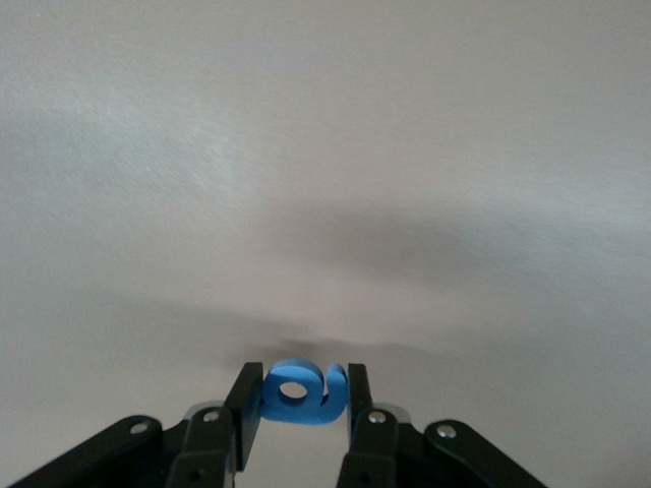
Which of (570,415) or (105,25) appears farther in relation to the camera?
(570,415)

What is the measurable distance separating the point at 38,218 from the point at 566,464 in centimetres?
28.6

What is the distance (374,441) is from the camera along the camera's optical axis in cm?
10.3

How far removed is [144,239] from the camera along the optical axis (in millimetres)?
182

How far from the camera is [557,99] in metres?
0.178

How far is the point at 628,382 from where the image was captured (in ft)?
0.644

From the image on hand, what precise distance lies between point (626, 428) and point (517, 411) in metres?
0.057

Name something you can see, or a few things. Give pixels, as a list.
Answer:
- blue letter [302,391]

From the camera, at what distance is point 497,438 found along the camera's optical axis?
198 millimetres

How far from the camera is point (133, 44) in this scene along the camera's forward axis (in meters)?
0.171

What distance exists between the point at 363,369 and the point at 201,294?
8.4cm

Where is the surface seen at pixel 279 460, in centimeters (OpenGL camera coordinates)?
(-2.5, -10.7, -19.7)

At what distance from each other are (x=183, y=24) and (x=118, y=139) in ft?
0.191

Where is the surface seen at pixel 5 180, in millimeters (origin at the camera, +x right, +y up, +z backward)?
(-147, 31, -178)

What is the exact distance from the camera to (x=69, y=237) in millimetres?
182

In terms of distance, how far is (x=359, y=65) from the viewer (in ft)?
0.572
